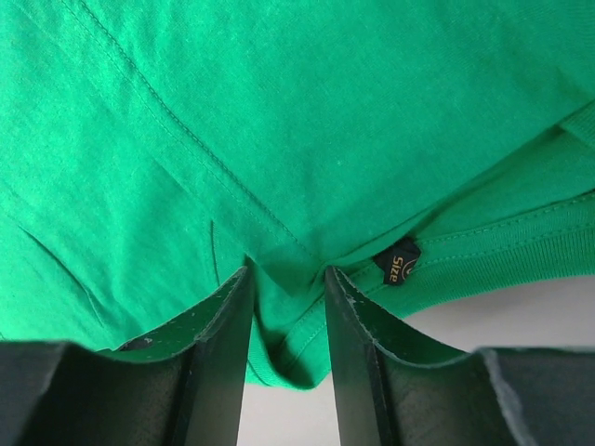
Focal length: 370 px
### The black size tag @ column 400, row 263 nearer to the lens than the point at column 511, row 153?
No.

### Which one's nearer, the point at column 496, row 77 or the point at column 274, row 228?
The point at column 496, row 77.

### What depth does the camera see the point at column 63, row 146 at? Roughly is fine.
0.17 meters.

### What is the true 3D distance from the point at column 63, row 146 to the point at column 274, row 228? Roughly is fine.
0.11 meters.

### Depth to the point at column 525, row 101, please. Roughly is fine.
0.10 meters.

